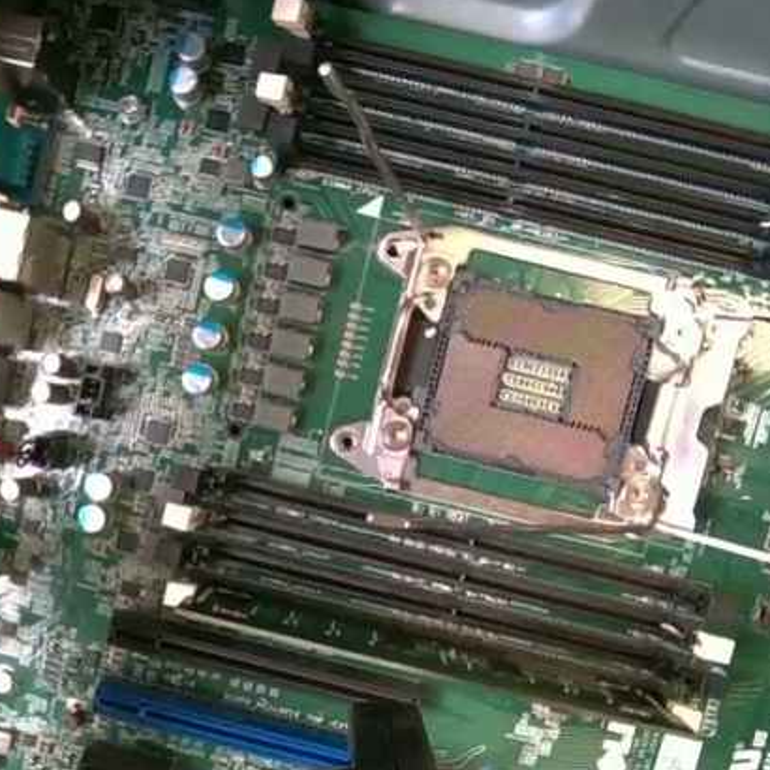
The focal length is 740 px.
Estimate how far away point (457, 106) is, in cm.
20.5
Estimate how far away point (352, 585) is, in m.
0.210
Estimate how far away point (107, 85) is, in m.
0.212
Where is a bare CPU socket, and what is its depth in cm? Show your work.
Pixel: (539, 389)
Endpoints: (435, 360), (636, 406)
Size in pixels = sqrt((636 - 435)^2 + (406 - 360)^2) = 206 px
Actual size ≈ 5.8 cm
Distance = focal length * actual size / size in pixels = 740 * 5.8 / 206 = 20.8 cm
